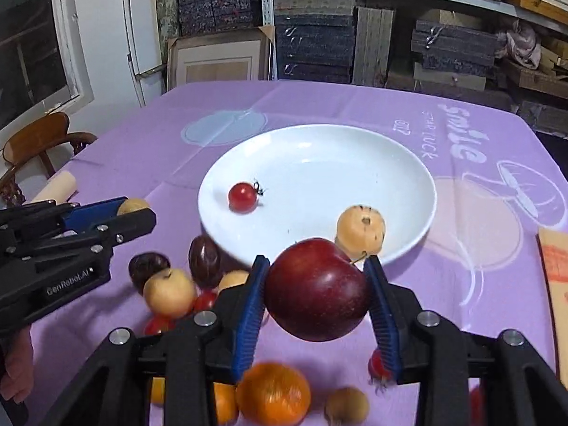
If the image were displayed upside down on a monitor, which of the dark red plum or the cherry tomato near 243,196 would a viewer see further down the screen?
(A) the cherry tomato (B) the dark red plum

(A)

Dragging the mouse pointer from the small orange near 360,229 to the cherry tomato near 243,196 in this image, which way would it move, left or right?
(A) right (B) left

(B)

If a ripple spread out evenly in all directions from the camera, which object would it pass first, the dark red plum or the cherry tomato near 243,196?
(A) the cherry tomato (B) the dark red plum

(B)

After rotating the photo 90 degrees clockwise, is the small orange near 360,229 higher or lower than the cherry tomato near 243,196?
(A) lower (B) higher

(A)

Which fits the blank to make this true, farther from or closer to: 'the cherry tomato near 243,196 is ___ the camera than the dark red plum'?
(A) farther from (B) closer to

(A)

